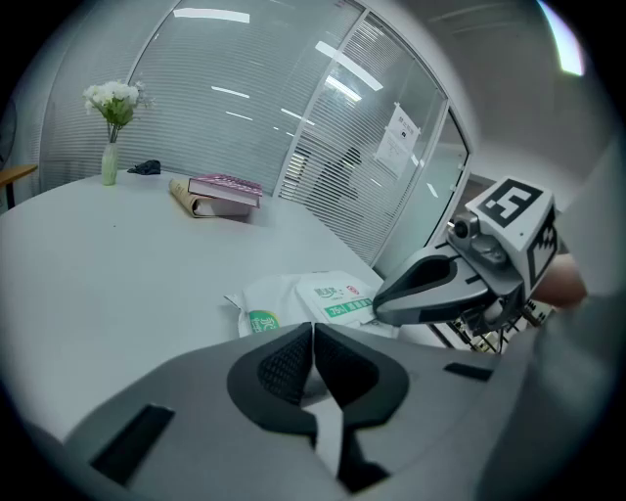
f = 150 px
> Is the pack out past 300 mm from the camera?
No.
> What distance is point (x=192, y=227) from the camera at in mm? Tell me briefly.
The camera is 231 mm from point (x=192, y=227).
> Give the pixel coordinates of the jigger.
I'd need a view that shows the jigger, and this one doesn't.
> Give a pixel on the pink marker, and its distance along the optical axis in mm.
I can't tell, because I don't see any pink marker.
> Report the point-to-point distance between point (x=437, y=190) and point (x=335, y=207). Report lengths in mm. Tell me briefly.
About 1625 mm.
